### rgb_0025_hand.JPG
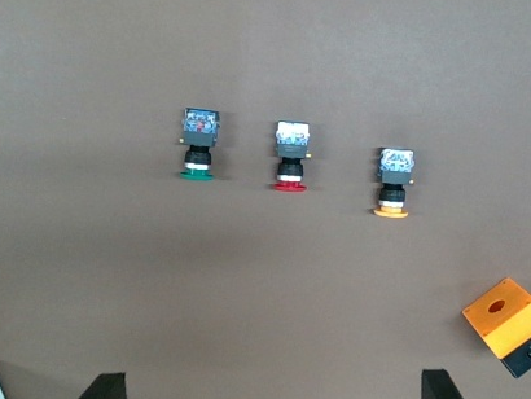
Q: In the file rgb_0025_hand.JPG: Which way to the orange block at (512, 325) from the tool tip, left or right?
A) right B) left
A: A
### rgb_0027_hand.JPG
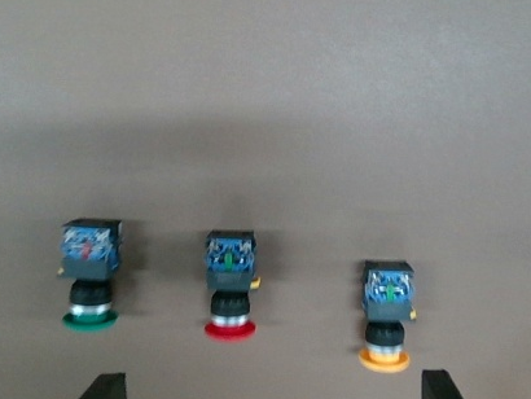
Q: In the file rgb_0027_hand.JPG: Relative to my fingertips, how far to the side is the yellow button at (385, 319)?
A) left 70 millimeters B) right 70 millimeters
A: B
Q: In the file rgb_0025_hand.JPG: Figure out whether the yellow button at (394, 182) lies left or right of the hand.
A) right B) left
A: A
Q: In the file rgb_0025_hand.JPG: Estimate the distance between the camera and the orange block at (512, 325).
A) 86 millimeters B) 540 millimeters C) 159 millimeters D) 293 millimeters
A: B
